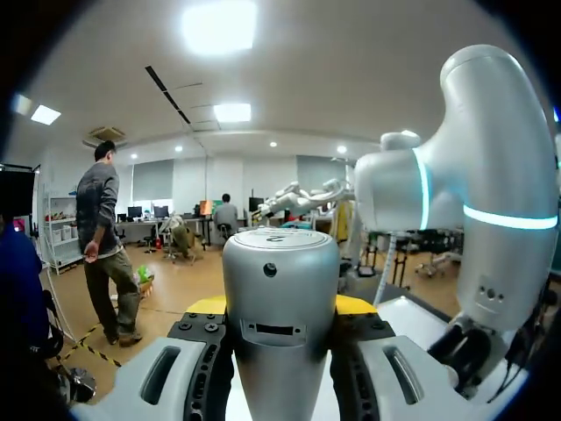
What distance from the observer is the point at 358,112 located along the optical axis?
2630mm

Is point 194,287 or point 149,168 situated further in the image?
point 149,168

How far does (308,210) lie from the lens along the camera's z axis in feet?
5.075

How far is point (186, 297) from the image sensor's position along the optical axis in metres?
1.876

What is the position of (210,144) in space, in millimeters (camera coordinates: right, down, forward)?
(-1743, -1711, 3875)

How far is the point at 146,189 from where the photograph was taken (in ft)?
13.330

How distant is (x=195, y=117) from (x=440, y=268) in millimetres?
4996

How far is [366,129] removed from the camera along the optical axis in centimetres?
328.2

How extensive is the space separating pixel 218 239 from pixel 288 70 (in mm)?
3883

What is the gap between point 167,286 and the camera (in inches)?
82.14

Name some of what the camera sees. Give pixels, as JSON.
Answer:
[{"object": "silver-grey cylindrical inspection probe", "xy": [280, 281]}]

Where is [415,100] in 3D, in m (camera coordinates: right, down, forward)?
(1.915, -1.724, 1.821)

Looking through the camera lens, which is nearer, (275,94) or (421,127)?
(275,94)

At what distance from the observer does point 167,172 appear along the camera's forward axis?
4193 mm

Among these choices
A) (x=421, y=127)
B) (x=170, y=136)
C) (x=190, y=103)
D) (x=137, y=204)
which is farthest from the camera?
(x=137, y=204)

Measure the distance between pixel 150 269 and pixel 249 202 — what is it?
2597mm

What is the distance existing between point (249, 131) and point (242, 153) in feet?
3.901

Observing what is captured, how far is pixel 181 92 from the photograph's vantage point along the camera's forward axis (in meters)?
1.788
